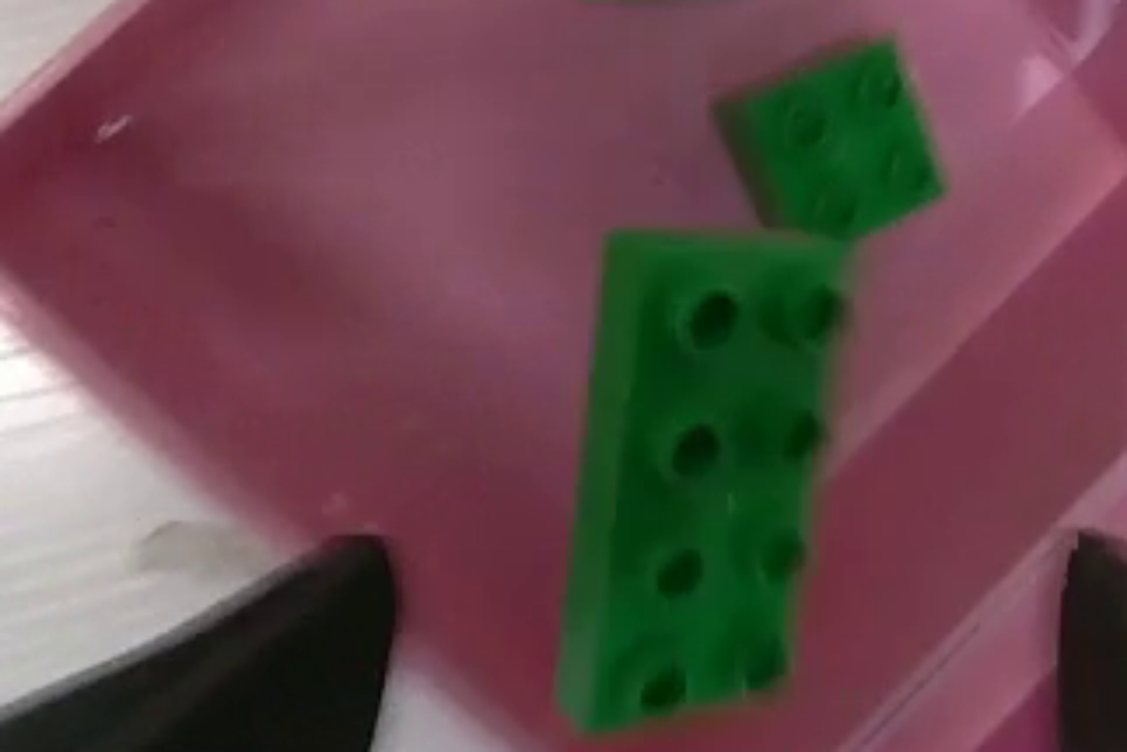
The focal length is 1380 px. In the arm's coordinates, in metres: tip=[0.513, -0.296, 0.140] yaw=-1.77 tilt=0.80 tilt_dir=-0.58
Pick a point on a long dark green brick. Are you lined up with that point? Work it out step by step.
Long dark green brick: at (701, 480)
Spot straight below the gripper: (641, 550)
Error right in the image ≈ 0.007 m
Error up in the image ≈ 0.007 m
Image right, in the arm's axes = (cos(yaw), sin(yaw)) = (cos(-1.77), sin(-1.77)) = (-0.198, -0.980)
Image up, in the arm's axes = (-sin(yaw), cos(yaw)) = (0.980, -0.198)
Move = error right × image right + error up × image up = 0.007 × (-0.198, -0.980) + 0.007 × (0.980, -0.198) = (0.005, -0.008) m
New position = tip + move = (0.513, -0.296) + (0.005, -0.008) = (0.518, -0.304) m
Distance to move = √(0.005² + (-0.008)²) = 0.009 m
Lined up (within 0.02 m)? 0.009 < 0.02, so yes
